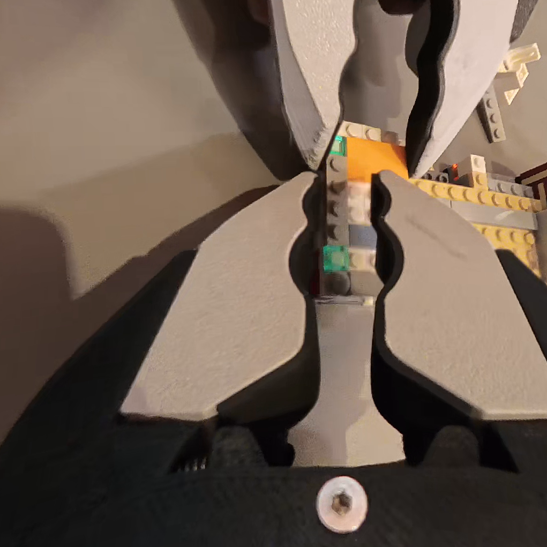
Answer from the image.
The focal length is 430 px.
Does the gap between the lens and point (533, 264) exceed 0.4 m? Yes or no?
no

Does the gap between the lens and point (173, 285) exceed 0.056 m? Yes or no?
yes

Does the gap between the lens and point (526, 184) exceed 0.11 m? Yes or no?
yes

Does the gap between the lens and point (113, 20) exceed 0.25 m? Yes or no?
no

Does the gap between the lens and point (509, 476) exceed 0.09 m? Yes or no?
no

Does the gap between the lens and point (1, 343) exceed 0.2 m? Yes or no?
no

